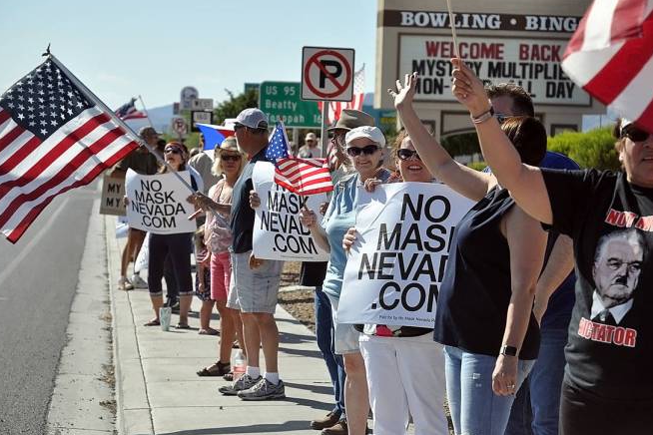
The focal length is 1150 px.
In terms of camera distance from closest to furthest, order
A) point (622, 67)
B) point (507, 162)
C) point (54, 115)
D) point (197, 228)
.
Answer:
point (622, 67) < point (507, 162) < point (54, 115) < point (197, 228)

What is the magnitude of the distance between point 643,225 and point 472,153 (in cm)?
6278

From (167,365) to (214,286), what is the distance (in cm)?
81

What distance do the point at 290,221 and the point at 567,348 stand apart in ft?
15.5

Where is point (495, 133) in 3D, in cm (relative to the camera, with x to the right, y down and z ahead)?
(60, -30, 409)

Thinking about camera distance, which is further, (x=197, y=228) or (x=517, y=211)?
(x=197, y=228)

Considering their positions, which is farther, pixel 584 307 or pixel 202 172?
pixel 202 172

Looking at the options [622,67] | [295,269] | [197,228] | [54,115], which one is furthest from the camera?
[295,269]

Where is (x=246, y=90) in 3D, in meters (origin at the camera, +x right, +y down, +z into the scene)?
(-2.60, -4.12, 37.28)

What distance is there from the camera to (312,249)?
846 cm

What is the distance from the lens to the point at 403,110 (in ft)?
16.2

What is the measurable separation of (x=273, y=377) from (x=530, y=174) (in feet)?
16.9

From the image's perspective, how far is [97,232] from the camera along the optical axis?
30106mm

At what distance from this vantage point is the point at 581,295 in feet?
12.8

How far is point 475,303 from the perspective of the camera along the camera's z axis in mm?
4768

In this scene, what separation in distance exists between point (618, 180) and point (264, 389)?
5.35m

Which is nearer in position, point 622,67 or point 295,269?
point 622,67

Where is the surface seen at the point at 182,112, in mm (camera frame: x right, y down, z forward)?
(-5661, -4133, 45261)

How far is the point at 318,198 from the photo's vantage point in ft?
27.5

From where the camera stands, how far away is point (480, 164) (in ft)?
66.2

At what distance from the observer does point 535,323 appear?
482 centimetres

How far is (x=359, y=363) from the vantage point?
268 inches

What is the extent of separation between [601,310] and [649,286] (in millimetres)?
185
